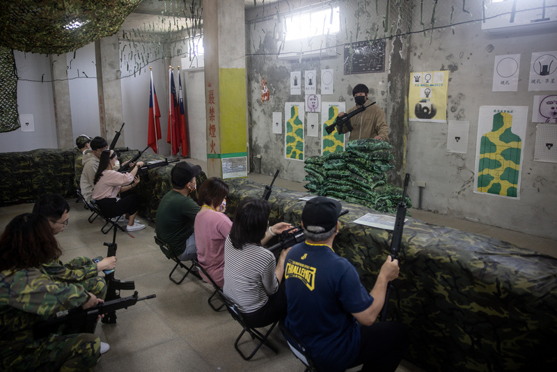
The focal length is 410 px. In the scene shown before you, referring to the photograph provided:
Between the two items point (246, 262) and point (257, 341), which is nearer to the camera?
point (246, 262)

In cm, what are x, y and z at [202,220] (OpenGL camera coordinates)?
(-62, -28, -333)

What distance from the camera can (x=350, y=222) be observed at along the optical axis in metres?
2.97

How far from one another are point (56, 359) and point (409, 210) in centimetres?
521

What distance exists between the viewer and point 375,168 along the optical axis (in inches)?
164

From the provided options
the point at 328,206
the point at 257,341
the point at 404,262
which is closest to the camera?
the point at 328,206

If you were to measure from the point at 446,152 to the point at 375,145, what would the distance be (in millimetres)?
2168

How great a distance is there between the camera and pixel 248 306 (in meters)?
2.67

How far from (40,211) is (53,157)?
5.54 meters

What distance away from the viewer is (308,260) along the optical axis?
212cm

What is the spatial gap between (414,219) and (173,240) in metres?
2.23

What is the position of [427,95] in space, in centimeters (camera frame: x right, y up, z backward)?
(218, 133, -598)

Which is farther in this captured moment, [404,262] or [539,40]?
[539,40]

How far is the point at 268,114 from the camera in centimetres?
913

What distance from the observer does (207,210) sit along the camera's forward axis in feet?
11.0

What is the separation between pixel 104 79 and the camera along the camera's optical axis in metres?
9.36

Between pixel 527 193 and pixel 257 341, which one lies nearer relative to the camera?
pixel 257 341

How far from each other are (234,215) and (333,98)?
205 inches

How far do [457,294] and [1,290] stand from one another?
248 cm

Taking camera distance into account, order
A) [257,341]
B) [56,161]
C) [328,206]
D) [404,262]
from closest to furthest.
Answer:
[328,206] → [404,262] → [257,341] → [56,161]

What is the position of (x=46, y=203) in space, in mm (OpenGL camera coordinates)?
(-1534, -113, -2711)

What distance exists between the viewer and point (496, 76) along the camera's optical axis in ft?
17.1

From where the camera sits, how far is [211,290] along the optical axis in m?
4.05
